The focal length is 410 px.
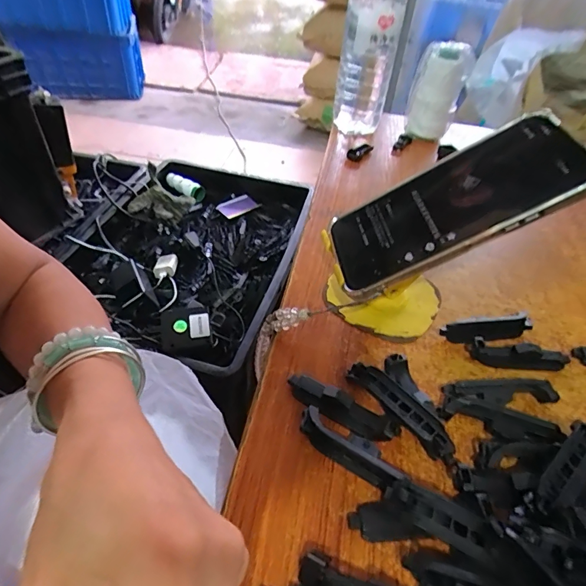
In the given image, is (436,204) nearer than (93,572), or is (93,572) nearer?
(93,572)

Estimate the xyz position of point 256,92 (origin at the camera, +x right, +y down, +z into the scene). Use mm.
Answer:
(-220, -1193, 2441)

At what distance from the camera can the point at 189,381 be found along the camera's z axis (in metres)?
0.34

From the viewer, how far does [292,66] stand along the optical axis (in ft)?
8.39

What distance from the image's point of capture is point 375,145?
1.830ft

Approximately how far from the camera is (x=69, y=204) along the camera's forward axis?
34.18 inches

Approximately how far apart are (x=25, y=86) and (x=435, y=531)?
806mm

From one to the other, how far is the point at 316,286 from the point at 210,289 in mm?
497

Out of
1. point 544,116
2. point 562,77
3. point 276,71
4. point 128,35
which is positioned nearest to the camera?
point 544,116

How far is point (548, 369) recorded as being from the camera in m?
0.31

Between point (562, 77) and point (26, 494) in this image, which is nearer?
point (26, 494)

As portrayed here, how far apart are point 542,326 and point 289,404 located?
0.751 ft

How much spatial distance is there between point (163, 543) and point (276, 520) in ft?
0.38

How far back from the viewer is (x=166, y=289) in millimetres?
805

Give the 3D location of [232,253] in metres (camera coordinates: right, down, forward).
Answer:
(-0.133, -0.086, 0.901)

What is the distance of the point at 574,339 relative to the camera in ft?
1.11

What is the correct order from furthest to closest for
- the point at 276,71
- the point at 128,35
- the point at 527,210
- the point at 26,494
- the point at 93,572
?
the point at 276,71 > the point at 128,35 > the point at 26,494 > the point at 527,210 > the point at 93,572

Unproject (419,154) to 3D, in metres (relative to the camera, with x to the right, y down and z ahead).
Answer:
(0.170, -0.186, 0.552)

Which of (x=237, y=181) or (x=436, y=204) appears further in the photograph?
(x=237, y=181)

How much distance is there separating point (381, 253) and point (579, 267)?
25.9 cm

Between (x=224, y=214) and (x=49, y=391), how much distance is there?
82.2 cm

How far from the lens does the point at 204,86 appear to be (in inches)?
90.99

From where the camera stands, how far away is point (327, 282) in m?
0.35
